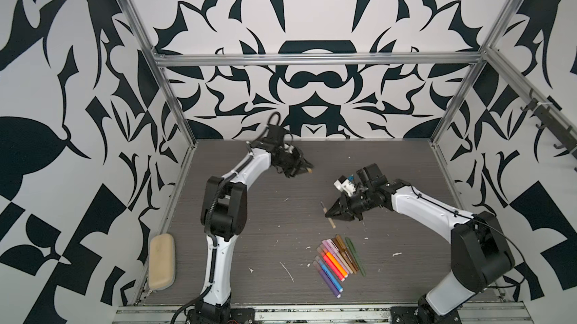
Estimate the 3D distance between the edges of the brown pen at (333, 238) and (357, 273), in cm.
13.8
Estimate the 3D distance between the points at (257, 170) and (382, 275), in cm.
53.7
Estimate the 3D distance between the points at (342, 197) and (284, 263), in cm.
30.9
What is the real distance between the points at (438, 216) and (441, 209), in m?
0.017
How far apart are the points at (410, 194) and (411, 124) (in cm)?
70.0
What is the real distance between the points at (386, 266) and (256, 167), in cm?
55.2
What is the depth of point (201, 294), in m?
0.646
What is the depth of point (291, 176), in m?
0.903
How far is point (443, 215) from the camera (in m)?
0.524
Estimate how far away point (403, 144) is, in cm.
125.4
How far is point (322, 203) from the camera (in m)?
0.875
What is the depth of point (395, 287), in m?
0.823
